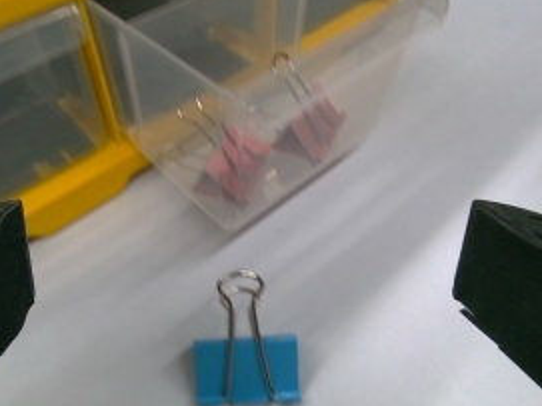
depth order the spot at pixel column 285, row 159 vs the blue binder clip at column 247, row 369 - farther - The spot at pixel column 285, row 159
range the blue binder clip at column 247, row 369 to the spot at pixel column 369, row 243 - 9.7 centimeters
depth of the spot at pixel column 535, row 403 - 18.7 centimeters
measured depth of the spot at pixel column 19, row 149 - 19.3 centimeters
